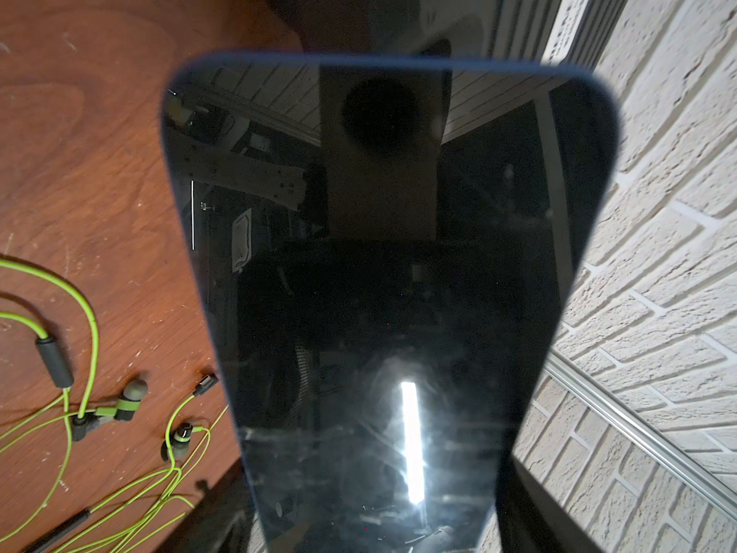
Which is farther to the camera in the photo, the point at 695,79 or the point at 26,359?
the point at 695,79

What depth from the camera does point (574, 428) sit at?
0.581m

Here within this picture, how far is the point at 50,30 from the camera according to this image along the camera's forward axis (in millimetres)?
100

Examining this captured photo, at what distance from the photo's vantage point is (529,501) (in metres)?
0.069

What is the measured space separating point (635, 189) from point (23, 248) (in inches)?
19.74

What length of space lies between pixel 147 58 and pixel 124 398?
7.35 inches

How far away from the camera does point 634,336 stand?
0.462m

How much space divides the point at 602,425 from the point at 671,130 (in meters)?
0.516

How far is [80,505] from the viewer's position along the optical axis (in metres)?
0.234

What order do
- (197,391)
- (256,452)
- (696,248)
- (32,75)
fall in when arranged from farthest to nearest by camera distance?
(696,248), (197,391), (32,75), (256,452)

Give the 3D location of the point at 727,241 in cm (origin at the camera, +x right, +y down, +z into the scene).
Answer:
(37.4, -3.4, 31.2)

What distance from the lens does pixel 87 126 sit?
119mm

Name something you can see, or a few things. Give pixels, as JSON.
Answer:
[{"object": "phone", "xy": [387, 287]}]

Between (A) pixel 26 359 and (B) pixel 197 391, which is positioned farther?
(B) pixel 197 391

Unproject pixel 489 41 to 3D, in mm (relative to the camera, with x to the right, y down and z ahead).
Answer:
(54, -97, 138)

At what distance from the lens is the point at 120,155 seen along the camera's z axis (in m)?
0.131

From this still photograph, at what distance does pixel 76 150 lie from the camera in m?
0.120

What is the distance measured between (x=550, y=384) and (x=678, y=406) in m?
0.193
